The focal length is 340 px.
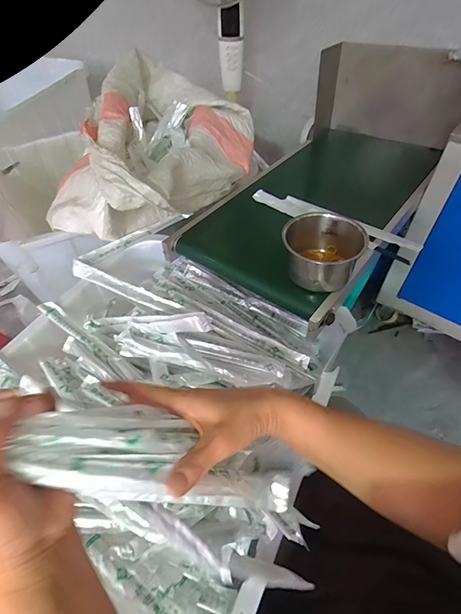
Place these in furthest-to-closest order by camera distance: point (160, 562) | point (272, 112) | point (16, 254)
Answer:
point (272, 112)
point (16, 254)
point (160, 562)

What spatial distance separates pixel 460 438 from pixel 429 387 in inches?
5.98

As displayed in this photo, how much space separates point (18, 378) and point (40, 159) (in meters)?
0.835

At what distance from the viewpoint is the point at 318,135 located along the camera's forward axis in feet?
3.150

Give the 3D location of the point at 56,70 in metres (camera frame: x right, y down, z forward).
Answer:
(-0.682, -0.927, 1.344)

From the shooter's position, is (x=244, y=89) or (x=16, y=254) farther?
(x=244, y=89)

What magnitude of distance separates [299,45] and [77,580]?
1.472 m

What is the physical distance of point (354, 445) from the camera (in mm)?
280

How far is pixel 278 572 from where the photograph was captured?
377 mm

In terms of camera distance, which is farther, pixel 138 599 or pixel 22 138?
pixel 22 138

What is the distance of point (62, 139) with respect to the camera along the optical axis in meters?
1.084

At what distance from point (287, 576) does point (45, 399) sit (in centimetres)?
32.9

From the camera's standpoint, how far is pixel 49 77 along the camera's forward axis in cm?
131.5

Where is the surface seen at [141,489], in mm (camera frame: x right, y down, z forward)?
(-62, 128, 240)

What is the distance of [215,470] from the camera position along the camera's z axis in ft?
0.901

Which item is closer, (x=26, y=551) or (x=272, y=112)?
(x=26, y=551)

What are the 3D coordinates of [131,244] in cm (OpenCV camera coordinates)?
(-21.0, -13.3, 72.5)

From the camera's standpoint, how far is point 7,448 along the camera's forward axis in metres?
0.209

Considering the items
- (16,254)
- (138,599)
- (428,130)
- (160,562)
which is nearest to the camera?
(138,599)

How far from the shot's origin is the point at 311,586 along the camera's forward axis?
0.368 metres

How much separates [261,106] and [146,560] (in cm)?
151.5

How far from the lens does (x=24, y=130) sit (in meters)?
1.199

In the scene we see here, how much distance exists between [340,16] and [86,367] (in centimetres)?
122.4
